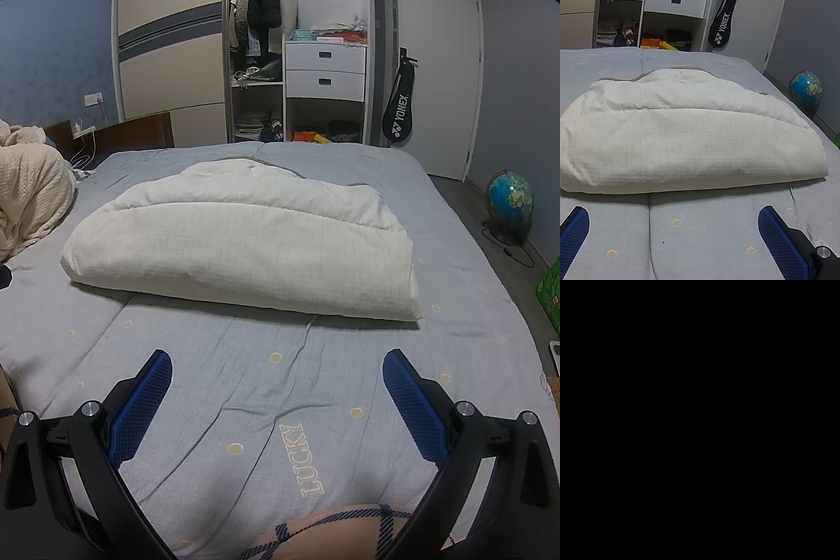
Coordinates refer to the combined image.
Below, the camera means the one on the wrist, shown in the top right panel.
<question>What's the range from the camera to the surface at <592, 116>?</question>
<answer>0.252 m</answer>
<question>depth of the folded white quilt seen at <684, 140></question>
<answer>0.265 m</answer>
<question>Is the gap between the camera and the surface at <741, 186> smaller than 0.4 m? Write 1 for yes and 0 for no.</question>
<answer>1</answer>
